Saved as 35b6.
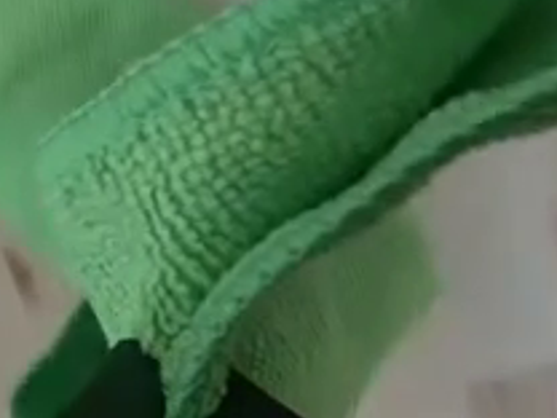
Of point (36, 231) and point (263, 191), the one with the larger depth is point (36, 231).
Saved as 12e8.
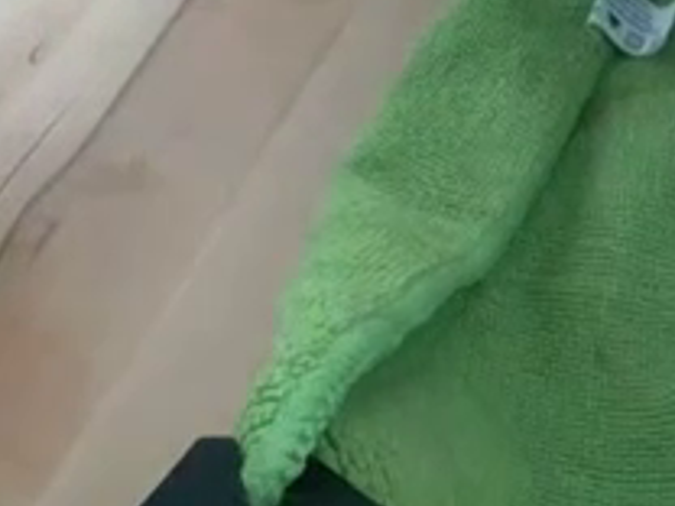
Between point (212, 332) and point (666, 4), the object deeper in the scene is point (666, 4).
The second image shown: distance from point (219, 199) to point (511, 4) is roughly 0.09 m
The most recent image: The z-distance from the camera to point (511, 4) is 0.29 m.
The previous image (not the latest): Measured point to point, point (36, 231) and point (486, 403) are 0.16 m apart.
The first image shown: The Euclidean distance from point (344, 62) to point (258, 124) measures 0.01 m.
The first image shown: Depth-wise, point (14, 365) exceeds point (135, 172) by 0.21 m.
